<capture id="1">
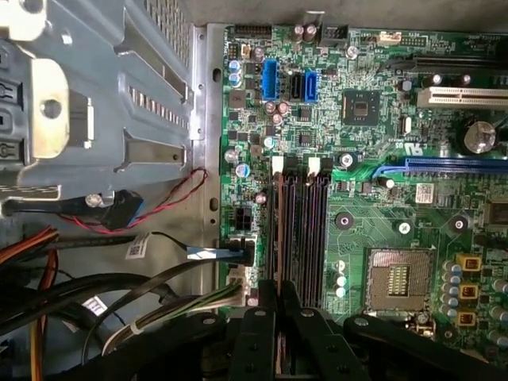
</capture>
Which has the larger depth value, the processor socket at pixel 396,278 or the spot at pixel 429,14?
The processor socket at pixel 396,278 is further away.

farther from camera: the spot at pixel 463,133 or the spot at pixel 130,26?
Farther: the spot at pixel 463,133

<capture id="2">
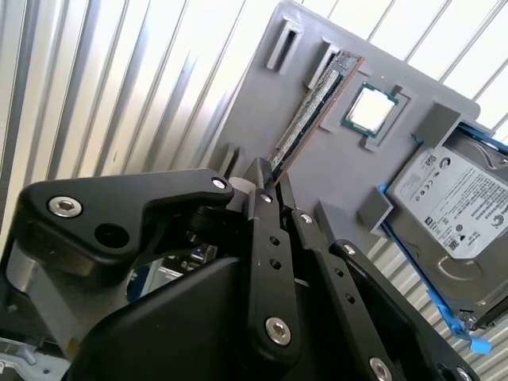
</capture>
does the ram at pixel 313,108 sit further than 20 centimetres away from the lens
nope

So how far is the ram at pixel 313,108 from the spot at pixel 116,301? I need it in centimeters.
About 10.6 centimetres, straight-line.

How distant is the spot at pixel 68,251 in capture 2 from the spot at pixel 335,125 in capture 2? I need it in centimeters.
Around 24.6 centimetres, point to point.

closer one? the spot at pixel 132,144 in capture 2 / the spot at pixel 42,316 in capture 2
The spot at pixel 42,316 in capture 2 is nearer the lens.

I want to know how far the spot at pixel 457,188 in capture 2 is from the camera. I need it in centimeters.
About 23.5 centimetres.

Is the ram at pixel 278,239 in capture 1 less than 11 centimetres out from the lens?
nope

